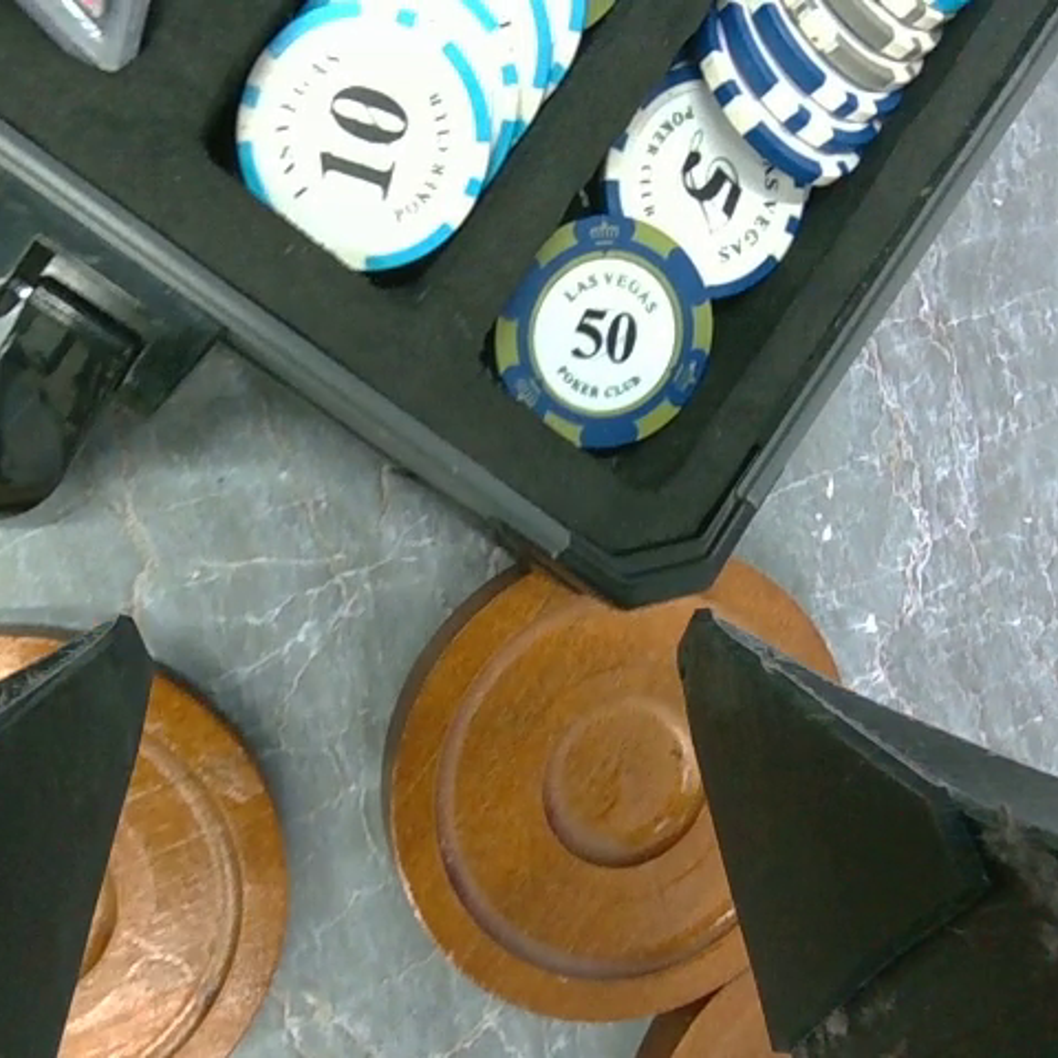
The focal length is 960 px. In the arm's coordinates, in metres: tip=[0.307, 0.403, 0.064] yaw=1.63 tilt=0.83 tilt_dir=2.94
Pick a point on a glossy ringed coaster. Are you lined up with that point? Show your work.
Glossy ringed coaster: pixel (190, 909)
Spot straight below the gripper: (348, 589)
Gap right in the image ≈ -0.035 m
Gap up in the image ≈ -0.062 m
Image right, in the arm's axes = (cos(yaw), sin(yaw)) = (cos(1.63), sin(1.63)) = (-0.059, 0.998)
Image up, in the arm's axes = (-sin(yaw), cos(yaw)) = (-0.998, -0.059)
Move = gap right · image right + gap up · image up = -0.035 · (-0.059, 0.998) + (-0.062) · (-0.998, -0.059) = (0.064, -0.031) m
Target = tip + move = (0.307, 0.403) + (0.064, -0.031) = (0.371, 0.372) m
Length of the move = √(0.064² + (-0.031)²) = 0.071 m
Lined up (within 0.02 m)? 0.071 ≥ 0.02, so no
